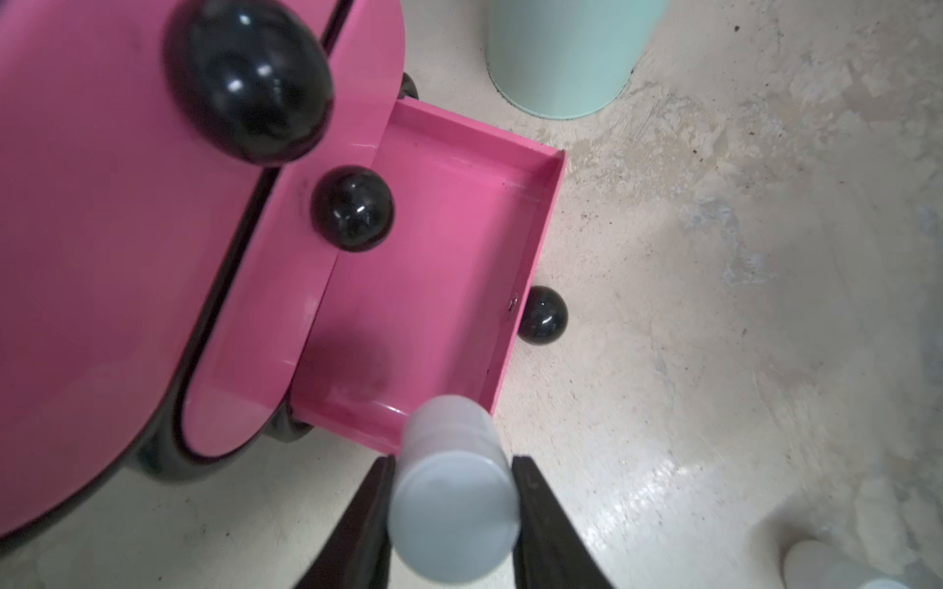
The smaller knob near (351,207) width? Edge to edge, the smaller knob near (351,207) spans 2.8cm.
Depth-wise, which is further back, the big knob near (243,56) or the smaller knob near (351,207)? Checking the big knob near (243,56) against the smaller knob near (351,207), the farther from the camera turns out to be the smaller knob.
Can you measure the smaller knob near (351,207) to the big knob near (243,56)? Measured in 3D, the distance from the smaller knob near (351,207) to the big knob near (243,56) is 5.6cm.
